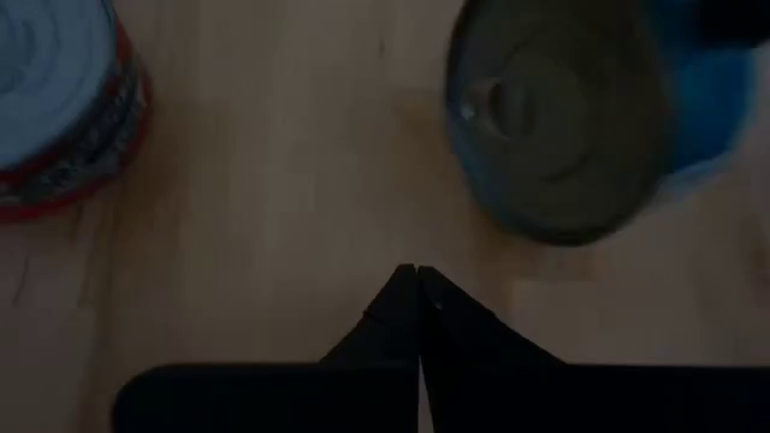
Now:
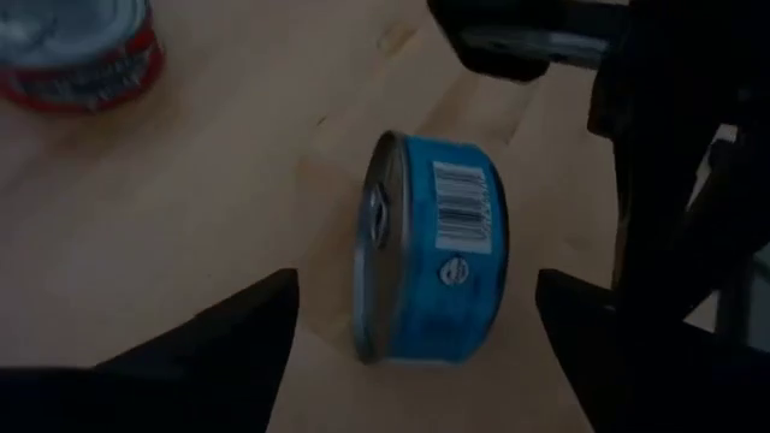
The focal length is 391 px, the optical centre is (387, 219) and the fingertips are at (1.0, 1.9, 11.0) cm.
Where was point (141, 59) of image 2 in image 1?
[128, 106]
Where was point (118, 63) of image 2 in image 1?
[106, 116]
